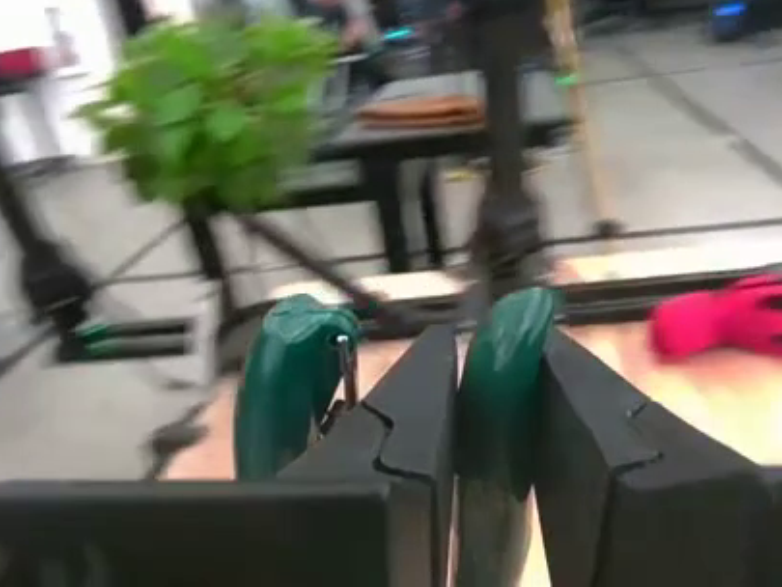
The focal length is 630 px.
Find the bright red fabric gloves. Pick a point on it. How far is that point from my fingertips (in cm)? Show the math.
Where the fingertips would meet: pixel (485, 350), depth ≈ 10.9 cm
Bright red fabric gloves: pixel (740, 317), depth ≈ 65.9 cm
Forward = object depth - fingertip depth = 65.9 - 10.9 = 55.0 cm
Right of the fingertips ≈ 32.4 cm
Down from the fingertips ≈ 6.0 cm
Total distance = √(forward² + right² + down²) = √(55.0² + 32.4² + 6.0²) = 64.1 cm
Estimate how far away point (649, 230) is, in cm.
296.6
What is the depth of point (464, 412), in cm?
9.0
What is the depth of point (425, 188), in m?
1.556
